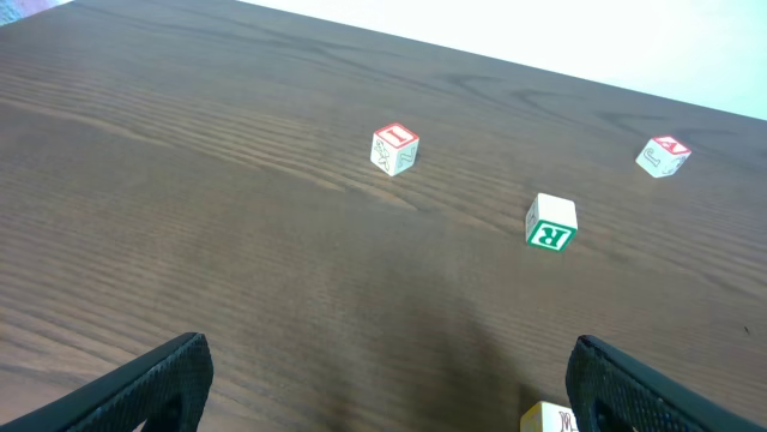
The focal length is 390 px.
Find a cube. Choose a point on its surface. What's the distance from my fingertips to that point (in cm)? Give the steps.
Where the fingertips would meet: at (382, 354), depth ~ 9.5 cm
Cube: at (396, 142), depth ~ 33.3 cm
Forward = object depth - fingertip depth = 33.3 - 9.5 = 23.8 cm
Right of the fingertips ~ 0.9 cm
Down from the fingertips ~ -9.7 cm
Distance = sqrt(forward**2 + right**2 + down**2) = sqrt(23.8**2 + 0.9**2 + (-9.7)**2) = 25.7 cm
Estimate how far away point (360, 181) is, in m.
0.336
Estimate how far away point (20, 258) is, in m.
0.244
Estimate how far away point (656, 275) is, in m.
0.307
